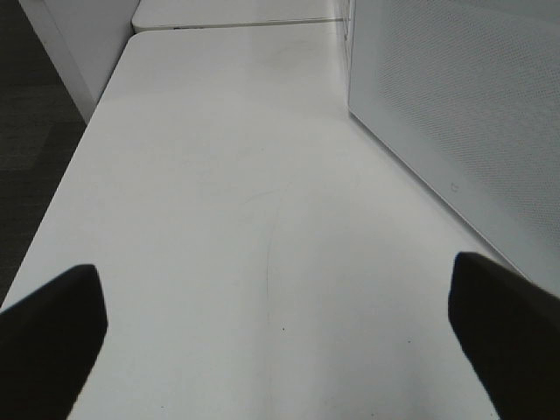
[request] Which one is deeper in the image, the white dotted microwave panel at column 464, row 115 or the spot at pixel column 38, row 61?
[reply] The spot at pixel column 38, row 61 is the farther one.
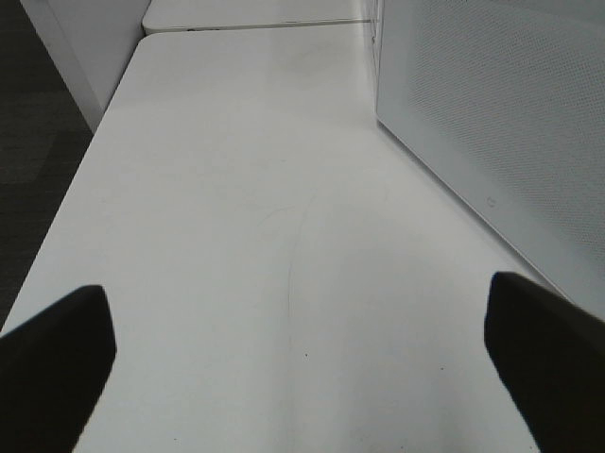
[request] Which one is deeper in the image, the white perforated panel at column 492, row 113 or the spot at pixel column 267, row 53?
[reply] The spot at pixel column 267, row 53 is the farther one.
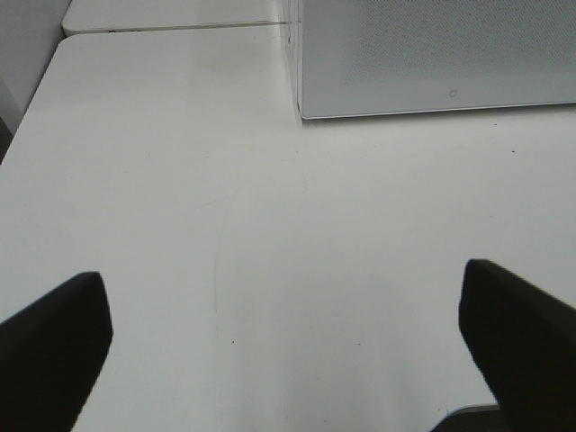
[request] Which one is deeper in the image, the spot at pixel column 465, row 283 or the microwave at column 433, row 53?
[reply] The microwave at column 433, row 53 is the farther one.
